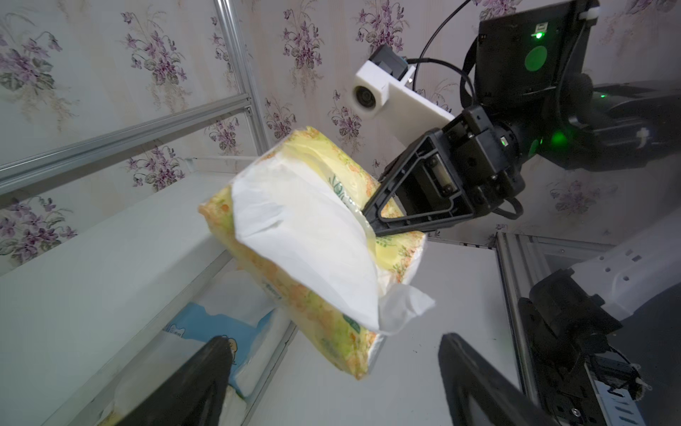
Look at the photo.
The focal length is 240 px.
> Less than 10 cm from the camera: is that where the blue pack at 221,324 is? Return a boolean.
False
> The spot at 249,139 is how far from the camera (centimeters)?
81.6 cm.
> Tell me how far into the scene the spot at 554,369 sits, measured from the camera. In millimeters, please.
388 mm.
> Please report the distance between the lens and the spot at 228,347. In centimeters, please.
9.5 cm.
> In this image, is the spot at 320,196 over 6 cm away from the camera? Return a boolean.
True
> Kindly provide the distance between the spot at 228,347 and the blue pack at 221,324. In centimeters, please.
21.9 cm.
